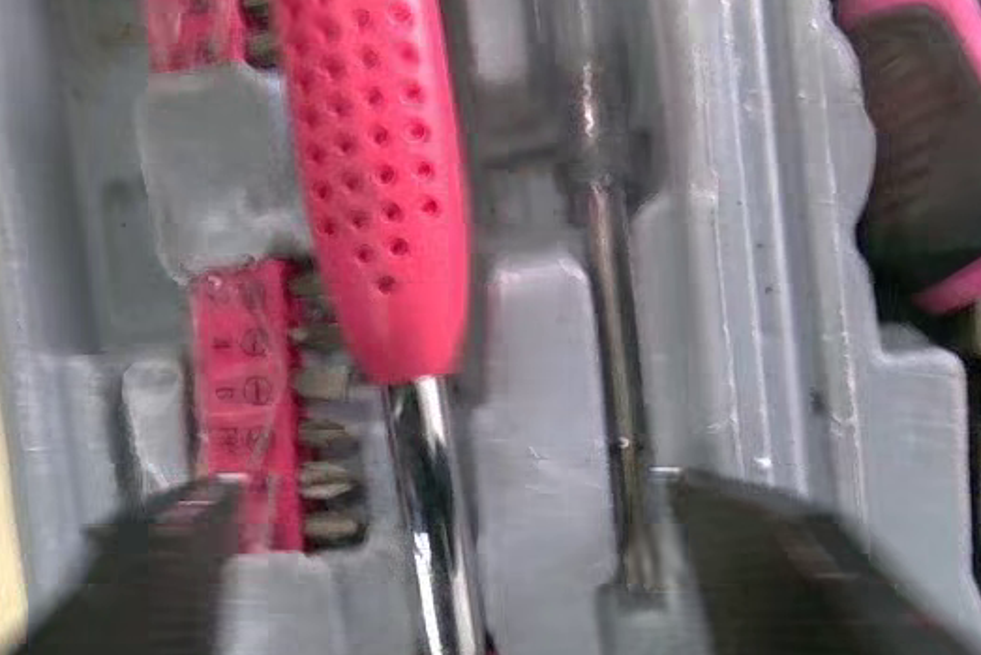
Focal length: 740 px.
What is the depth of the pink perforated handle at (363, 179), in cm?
10.7
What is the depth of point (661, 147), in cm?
10.1
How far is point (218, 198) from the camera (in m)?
0.117
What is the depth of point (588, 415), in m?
0.108
